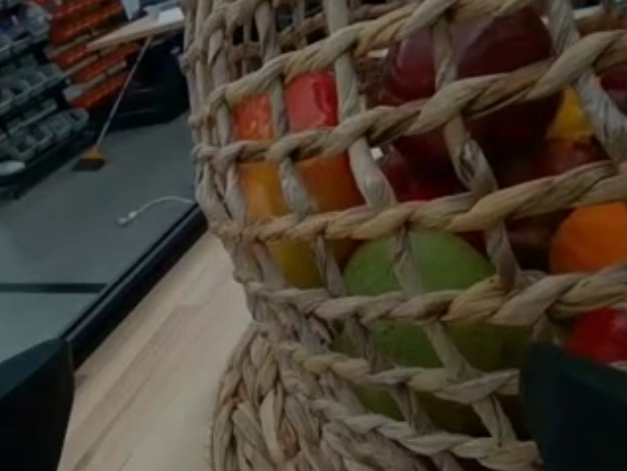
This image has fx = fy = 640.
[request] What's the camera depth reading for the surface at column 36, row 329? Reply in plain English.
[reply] The depth of the surface at column 36, row 329 is 2.40 m.
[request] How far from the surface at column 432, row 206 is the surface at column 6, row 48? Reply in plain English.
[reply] Straight-line distance, the surface at column 6, row 48 to the surface at column 432, row 206: 4.58 m.
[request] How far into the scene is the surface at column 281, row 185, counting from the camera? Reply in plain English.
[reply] The surface at column 281, row 185 appears at a camera distance of 0.20 m.
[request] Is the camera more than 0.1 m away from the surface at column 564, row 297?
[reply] yes
